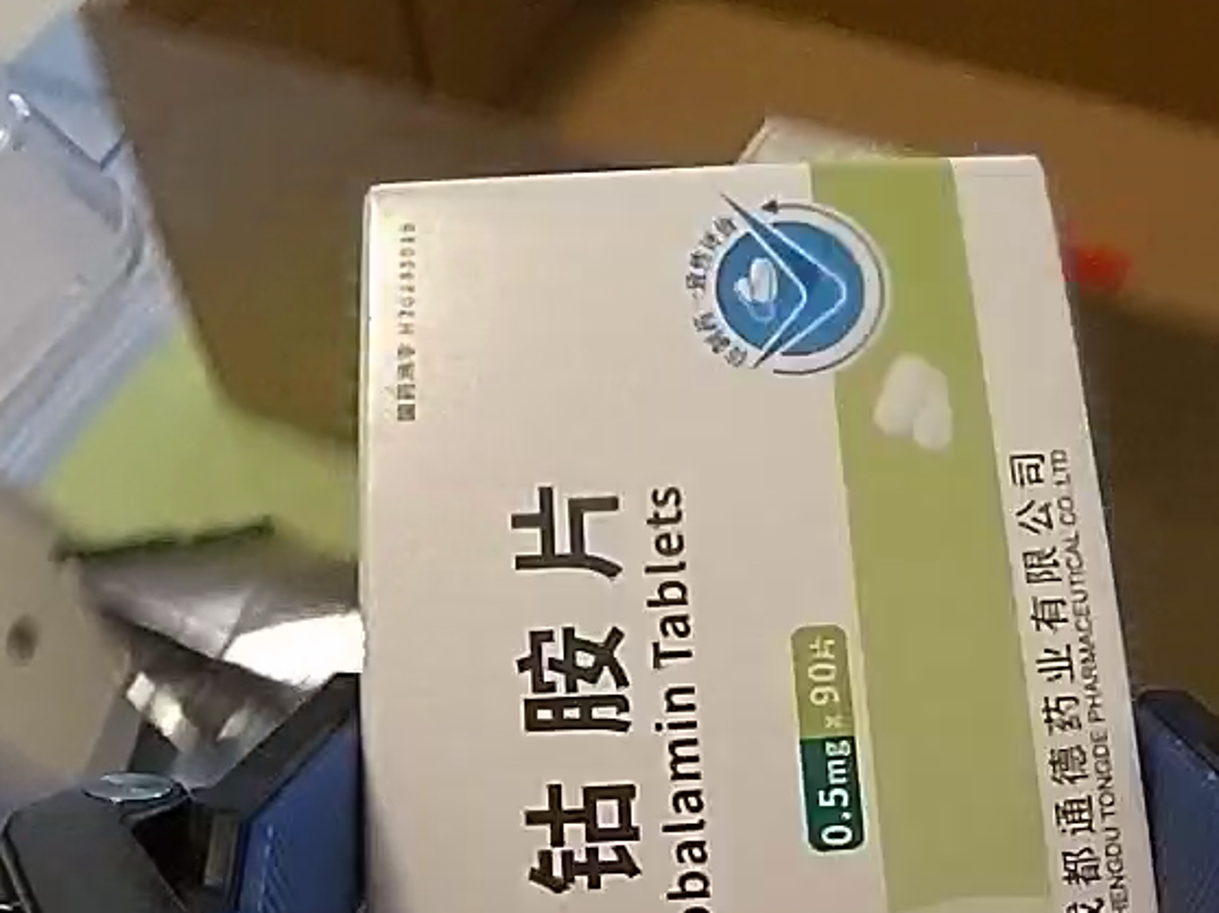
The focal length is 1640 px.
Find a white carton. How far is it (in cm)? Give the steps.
Location: (759, 850)
Edge pixels: (365, 705), (1125, 676)
Size in pixels = sqrt((1125 - 365)^2 + (705 - 676)^2) = 761 px
Actual size: about 6.1 cm
Depth = focal length * actual size / size in pixels = 1640 * 6.1 / 761 = 13.1 cm
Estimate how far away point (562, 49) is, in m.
0.521
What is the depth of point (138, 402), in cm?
41.8
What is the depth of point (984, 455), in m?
0.135
